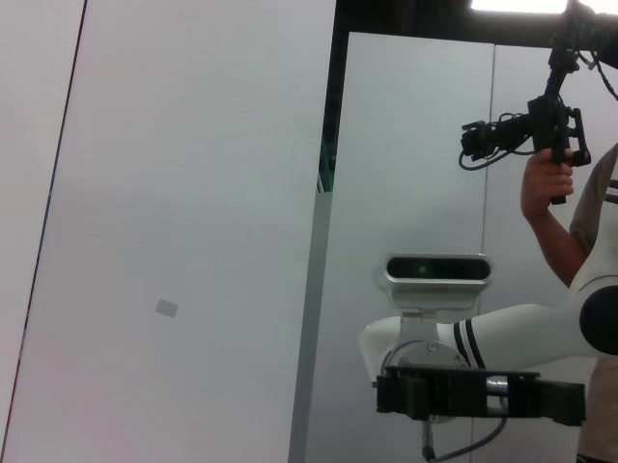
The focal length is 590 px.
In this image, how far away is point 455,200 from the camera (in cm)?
135.3

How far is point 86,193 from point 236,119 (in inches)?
9.82

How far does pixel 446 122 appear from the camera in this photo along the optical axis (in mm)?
1381

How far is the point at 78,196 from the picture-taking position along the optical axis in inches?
34.34

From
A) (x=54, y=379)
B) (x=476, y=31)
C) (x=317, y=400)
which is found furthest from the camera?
(x=476, y=31)

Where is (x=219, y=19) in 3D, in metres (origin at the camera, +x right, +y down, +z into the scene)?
(-0.131, -0.341, 0.940)

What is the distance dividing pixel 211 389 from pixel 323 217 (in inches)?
23.27

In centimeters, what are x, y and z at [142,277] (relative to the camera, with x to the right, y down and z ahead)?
(-23.4, 6.3, 86.3)

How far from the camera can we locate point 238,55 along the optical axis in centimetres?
93.2

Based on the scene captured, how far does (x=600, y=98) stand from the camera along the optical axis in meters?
1.427

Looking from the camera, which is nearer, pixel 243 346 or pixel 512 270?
pixel 243 346

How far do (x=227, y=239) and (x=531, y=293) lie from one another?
786mm

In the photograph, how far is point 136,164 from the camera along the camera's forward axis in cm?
88.9

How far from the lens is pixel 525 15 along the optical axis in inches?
136.69

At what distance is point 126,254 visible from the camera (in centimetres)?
86.6

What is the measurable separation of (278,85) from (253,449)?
54.9 cm

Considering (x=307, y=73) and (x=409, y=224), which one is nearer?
(x=307, y=73)

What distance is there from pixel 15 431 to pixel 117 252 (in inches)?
10.95

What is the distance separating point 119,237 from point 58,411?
0.255 m

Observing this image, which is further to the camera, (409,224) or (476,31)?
(476,31)

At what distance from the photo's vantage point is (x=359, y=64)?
1.385m

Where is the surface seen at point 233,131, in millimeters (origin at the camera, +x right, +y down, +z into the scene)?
(-107, -159, 910)

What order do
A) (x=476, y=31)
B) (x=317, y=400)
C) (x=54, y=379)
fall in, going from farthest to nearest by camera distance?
(x=476, y=31)
(x=317, y=400)
(x=54, y=379)
